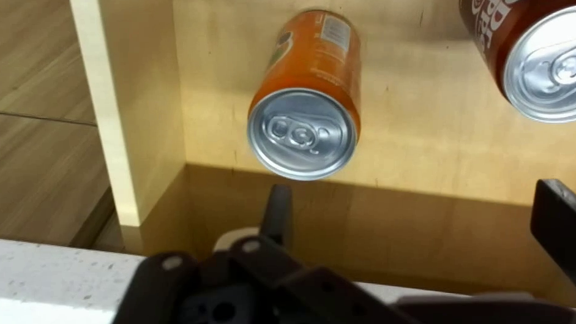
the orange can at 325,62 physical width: 5.1cm.
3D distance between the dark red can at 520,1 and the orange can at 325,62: 9.2cm.
